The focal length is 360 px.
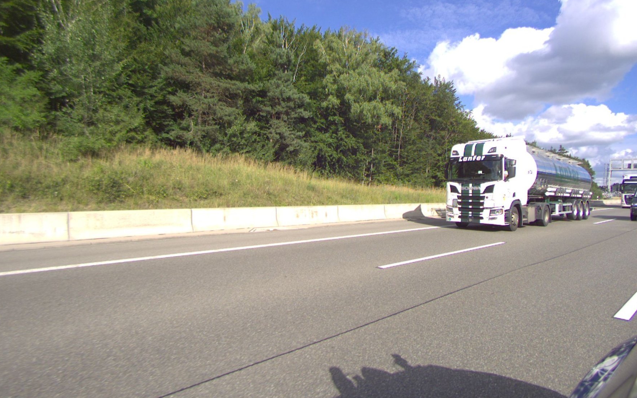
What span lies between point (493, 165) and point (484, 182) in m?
4.15

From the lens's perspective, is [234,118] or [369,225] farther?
[234,118]

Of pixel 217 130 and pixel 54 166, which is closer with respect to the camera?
pixel 54 166

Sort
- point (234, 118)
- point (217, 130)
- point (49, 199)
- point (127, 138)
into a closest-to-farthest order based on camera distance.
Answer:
point (49, 199) → point (127, 138) → point (217, 130) → point (234, 118)

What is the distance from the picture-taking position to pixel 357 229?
13.9 m

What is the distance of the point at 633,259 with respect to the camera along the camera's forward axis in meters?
8.17

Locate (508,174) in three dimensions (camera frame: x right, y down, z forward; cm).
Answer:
(771, -97, 1456)

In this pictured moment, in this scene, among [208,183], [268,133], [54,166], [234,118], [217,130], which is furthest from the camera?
[268,133]

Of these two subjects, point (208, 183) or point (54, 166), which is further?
point (208, 183)

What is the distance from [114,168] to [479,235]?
47.3ft

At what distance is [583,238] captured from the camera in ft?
39.2

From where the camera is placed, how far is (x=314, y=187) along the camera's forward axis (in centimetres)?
2191

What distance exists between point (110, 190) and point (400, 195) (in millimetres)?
19937

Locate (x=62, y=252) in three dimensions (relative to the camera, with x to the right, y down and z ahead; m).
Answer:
(-6.00, 1.22, 8.37)

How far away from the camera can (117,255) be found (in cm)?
819

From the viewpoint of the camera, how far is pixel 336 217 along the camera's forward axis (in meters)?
16.7

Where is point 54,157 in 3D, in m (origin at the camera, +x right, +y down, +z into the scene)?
(-10.78, -1.62, 14.49)

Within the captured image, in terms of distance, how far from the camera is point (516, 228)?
1457 centimetres

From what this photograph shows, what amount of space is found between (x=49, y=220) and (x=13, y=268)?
349cm

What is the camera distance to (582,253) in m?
8.90

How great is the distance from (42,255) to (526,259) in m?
11.0

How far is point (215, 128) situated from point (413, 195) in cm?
1611

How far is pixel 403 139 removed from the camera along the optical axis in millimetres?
51398
